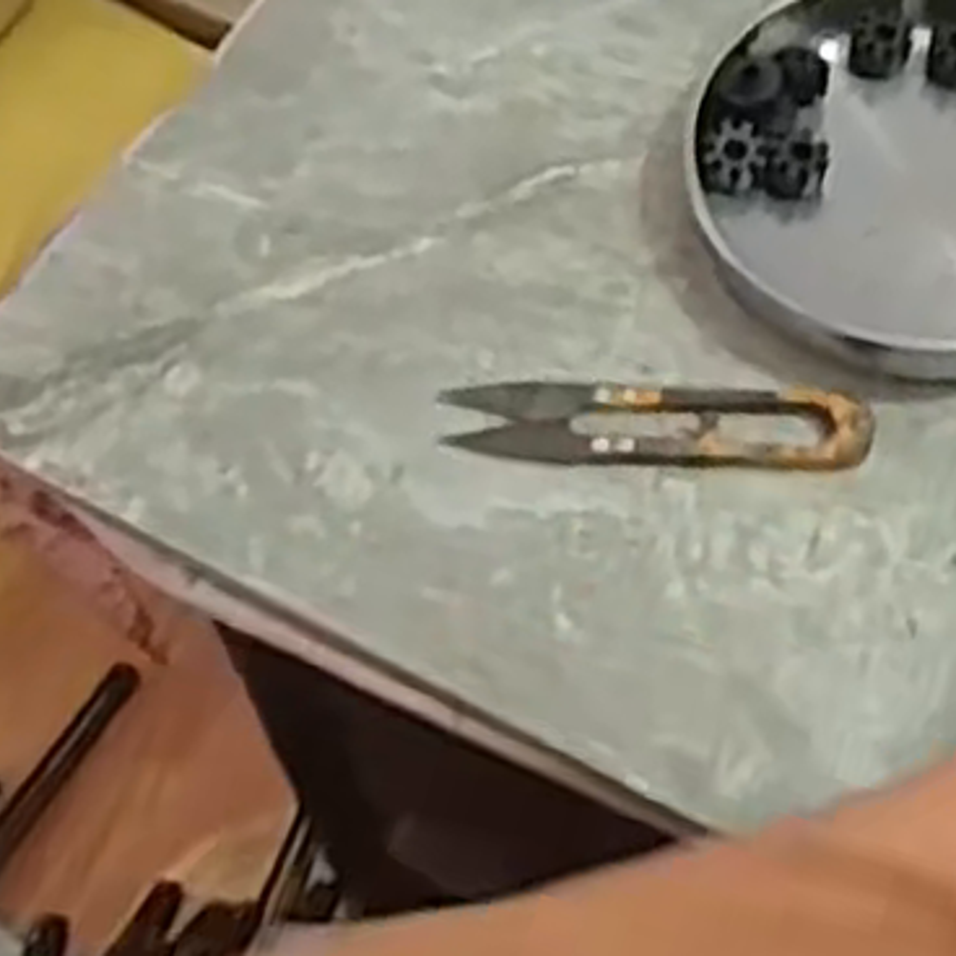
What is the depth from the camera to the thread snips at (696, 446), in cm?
49.7
